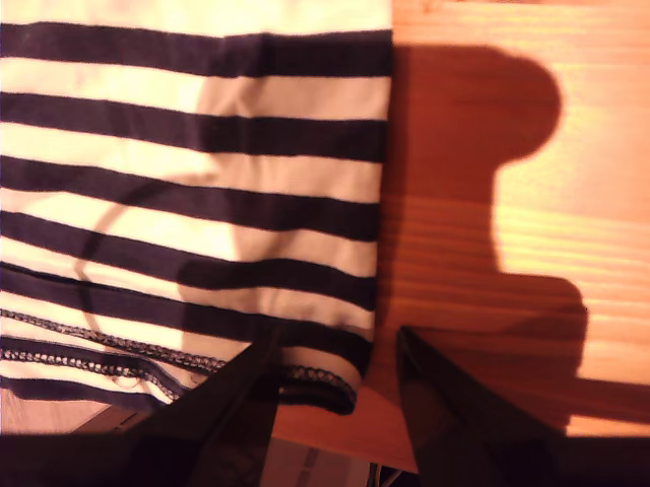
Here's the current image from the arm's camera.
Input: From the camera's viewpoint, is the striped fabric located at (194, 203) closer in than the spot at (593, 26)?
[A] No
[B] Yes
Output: A
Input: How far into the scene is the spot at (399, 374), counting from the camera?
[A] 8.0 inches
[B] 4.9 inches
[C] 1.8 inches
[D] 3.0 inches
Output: B
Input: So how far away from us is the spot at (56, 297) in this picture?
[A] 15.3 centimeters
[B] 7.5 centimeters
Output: A
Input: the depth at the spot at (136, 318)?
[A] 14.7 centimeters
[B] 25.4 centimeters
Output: A
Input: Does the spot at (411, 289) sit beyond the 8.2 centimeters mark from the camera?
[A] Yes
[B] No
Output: A
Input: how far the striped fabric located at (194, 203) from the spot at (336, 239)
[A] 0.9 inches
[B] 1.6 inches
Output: B
